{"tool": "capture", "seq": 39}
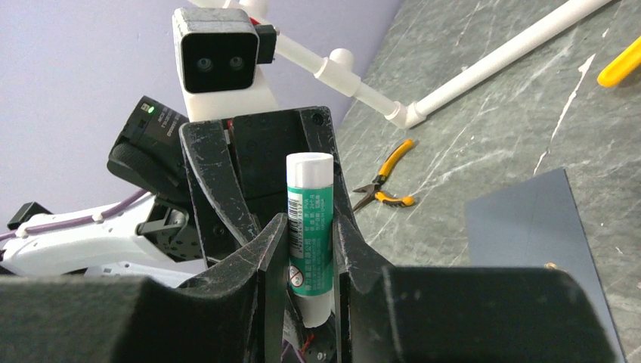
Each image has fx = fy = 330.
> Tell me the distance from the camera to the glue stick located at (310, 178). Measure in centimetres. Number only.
13.0
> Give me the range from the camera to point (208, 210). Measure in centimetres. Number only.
18.4
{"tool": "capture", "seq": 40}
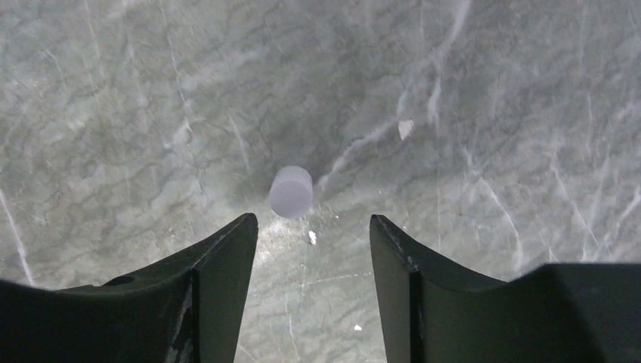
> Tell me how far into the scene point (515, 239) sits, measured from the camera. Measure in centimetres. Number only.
18.5
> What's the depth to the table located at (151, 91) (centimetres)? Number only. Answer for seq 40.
15.0
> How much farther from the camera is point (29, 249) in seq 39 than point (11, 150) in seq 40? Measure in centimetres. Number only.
18.0
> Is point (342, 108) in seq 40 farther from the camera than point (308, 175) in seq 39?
Yes.
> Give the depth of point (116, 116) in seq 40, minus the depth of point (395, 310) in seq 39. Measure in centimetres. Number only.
12.1
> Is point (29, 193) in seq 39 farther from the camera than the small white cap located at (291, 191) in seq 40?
Yes.
